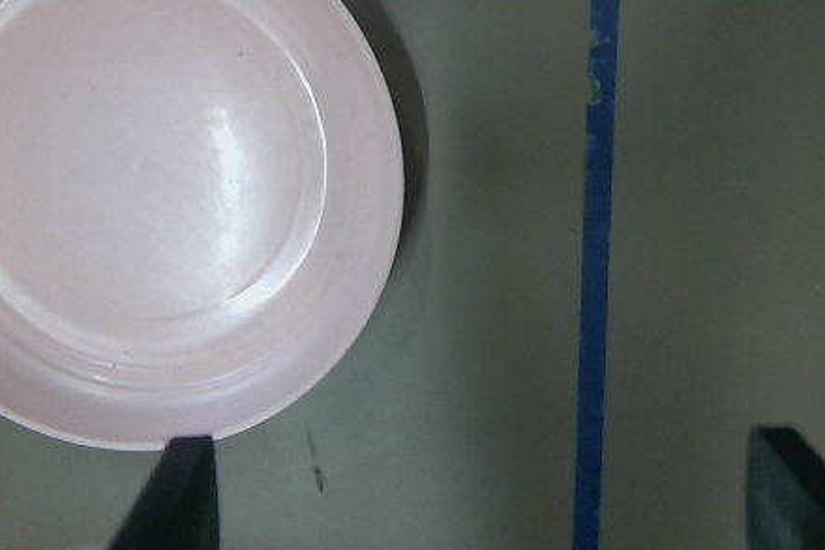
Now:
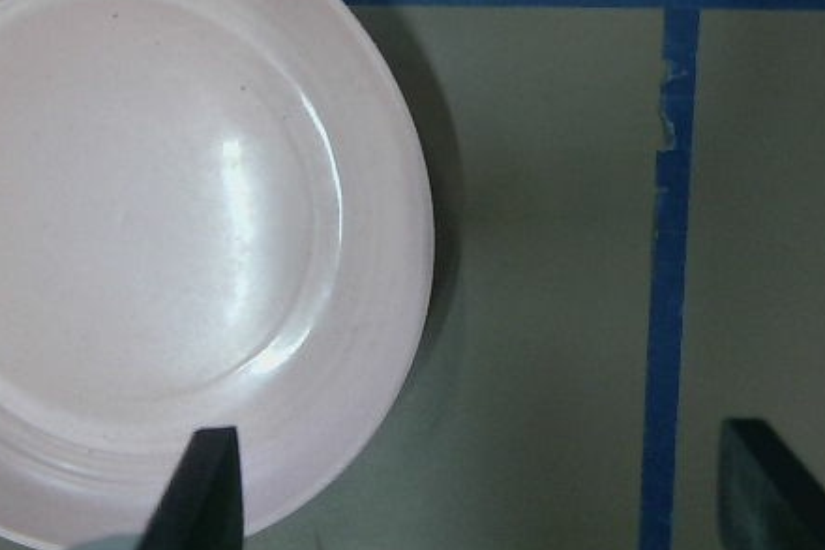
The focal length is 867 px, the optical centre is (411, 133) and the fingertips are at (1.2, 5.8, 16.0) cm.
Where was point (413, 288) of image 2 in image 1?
[386, 221]
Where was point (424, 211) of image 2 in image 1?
[395, 156]
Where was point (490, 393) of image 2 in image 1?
[452, 308]
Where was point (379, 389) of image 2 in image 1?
[359, 306]
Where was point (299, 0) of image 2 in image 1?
out of view
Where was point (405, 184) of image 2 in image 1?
[379, 134]
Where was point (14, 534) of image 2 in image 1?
[51, 430]
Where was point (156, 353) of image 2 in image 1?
[169, 281]
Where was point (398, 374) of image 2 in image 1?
[374, 293]
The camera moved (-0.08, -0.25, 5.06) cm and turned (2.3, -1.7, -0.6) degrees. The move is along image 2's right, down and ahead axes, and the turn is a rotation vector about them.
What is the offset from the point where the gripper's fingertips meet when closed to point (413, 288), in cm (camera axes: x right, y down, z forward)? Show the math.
In image 1: (386, 221)
Lens distortion: small
Without the rotation = (386, 221) rotated by (-2.3, 1.7, 0.6) degrees = (411, 256)
Parallax in y = 256 - 288 = -32 px
Pixels from centre = 256 - 133 = 123 px
Depth = (focal length · move down - pixels from centre · move ahead) / parallax = (867 · (-0.25) - 123 · 5.06) / (-32) = (-216.75 - 622.38) / (-32) = -839.13 / (-32) = 26.2 cm
Right of the camera = (x - centre x) · depth / focal length = (413 - 411) · 26.2 / 867 = 0.1 cm
Down from the camera = (y - centre y) · depth / focal length = (288 - 133) · 26.2 / 867 = 4.7 cm
From the fingertips = (right, down, depth) - fingertips = (0.1, 4.7, 26.2) - (1.2, 5.8, 16.0) = (-1.1, -1.1, 10.2) cm
Between the fingers? no
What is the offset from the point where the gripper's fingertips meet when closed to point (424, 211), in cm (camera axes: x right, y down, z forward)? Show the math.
In image 1: (395, 156)
Lens distortion: small
Without the rotation = (395, 156) rotated by (-2.3, 1.7, 0.6) degrees = (420, 191)
Parallax in y = 191 - 211 = -20 px
Pixels from centre = 191 - 133 = 58 px
Depth = (focal length · move down - pixels from centre · move ahead) / parallax = (867 · (-0.25) - 58 · 5.06) / (-20) = (-216.75 - 293.48) / (-20) = -510.23 / (-20) = 25.5 cm
Right of the camera = (x - centre x) · depth / focal length = (424 - 411) · 25.5 / 867 = 0.4 cm
Down from the camera = (y - centre y) · depth / focal length = (211 - 133) · 25.5 / 867 = 2.3 cm
From the fingertips = (right, down, depth) - fingertips = (0.4, 2.3, 25.5) - (1.2, 5.8, 16.0) = (-0.8, -3.5, 9.5) cm
Between the fingers? no
